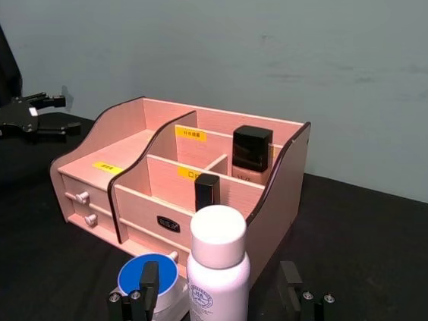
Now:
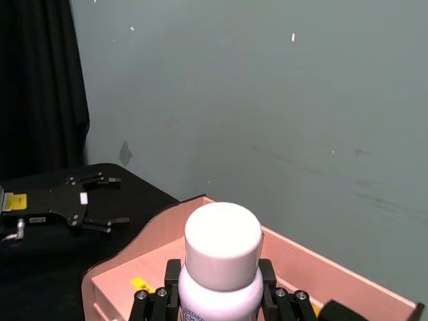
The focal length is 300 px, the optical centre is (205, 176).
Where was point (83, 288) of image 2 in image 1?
[53, 178]
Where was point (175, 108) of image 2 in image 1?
[104, 36]
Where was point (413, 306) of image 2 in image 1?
[302, 124]
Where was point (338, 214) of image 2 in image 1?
[259, 97]
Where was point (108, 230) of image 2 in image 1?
[63, 132]
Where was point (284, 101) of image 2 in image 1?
[200, 5]
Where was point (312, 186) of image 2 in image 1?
[235, 78]
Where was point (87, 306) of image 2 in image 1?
[60, 196]
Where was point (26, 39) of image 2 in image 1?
out of view
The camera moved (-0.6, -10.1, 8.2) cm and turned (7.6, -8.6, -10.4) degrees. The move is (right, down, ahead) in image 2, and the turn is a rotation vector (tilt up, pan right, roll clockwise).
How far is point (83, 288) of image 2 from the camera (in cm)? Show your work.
Match in image 1: (53, 178)
Lens distortion: small
With the camera's turn undone = (53, 178) rotated by (-7.6, 8.6, 10.4) degrees = (104, 194)
Disparity in y = 194 - 288 = -94 px
Pixels from centre = 194 - 176 = 18 px
Depth = (focal length * move down - pixels from centre * move ahead) / disparity = (300 * (-10.1) - 18 * 8.2) / (-94) = (-3030 - 147.6) / (-94) = -3177.6 / (-94) = 33.8 cm
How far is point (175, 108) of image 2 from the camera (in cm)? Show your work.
Match in image 1: (104, 36)
Lens distortion: small
With the camera's turn undone = (104, 36) rotated by (-7.6, 8.6, 10.4) degrees = (177, 75)
Disparity in y = 75 - 108 = -33 px
Pixels from centre = 75 - 176 = -101 px
Depth = (focal length * move down - pixels from centre * move ahead) / disparity = (300 * (-10.1) - (-101) * 8.2) / (-33) = (-3030 - (-828.2)) / (-33) = -2201.8 / (-33) = 66.7 cm
